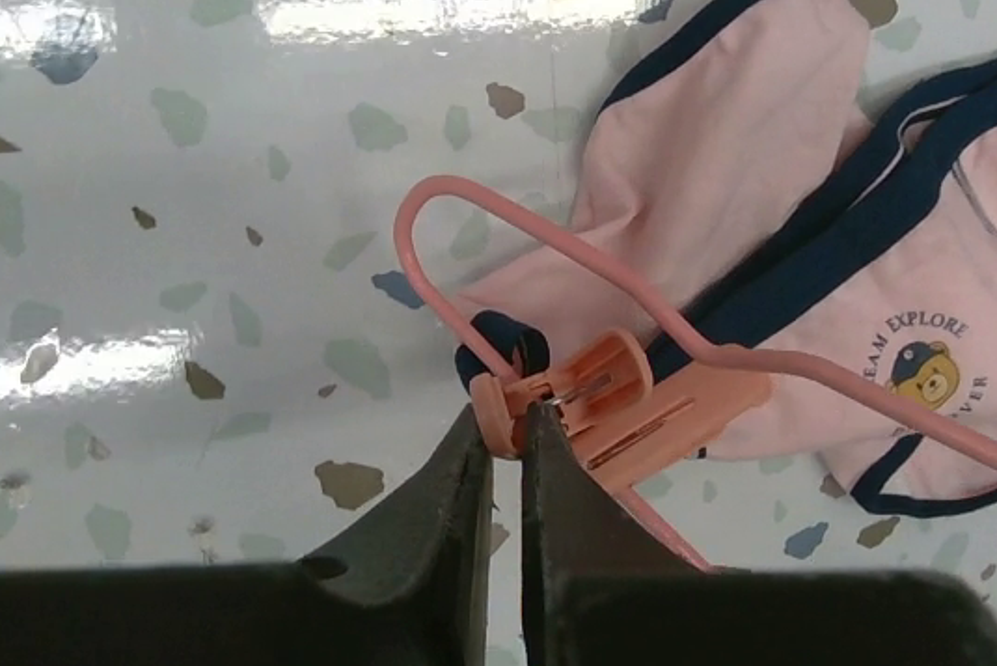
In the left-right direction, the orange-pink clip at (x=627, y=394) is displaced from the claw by 2.4 cm to the right.
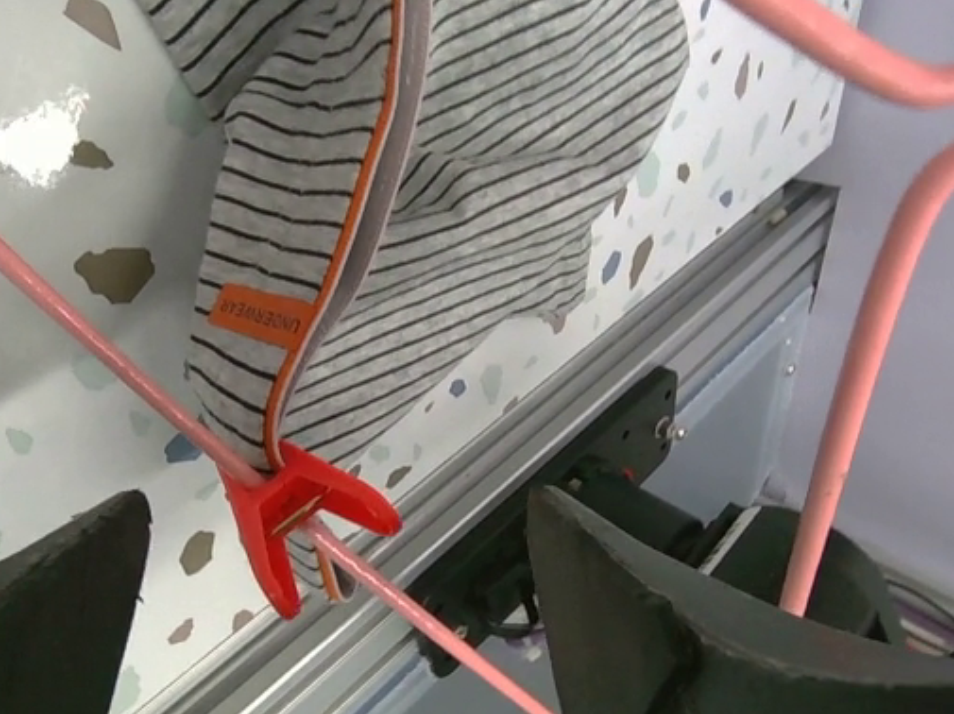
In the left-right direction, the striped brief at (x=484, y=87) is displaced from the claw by 3.9 cm to the right.
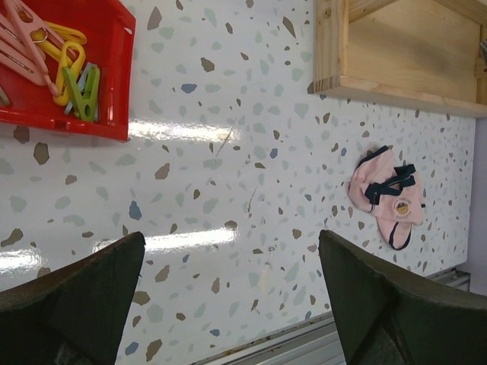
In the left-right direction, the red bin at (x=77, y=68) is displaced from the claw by 14.3 cm to the left.
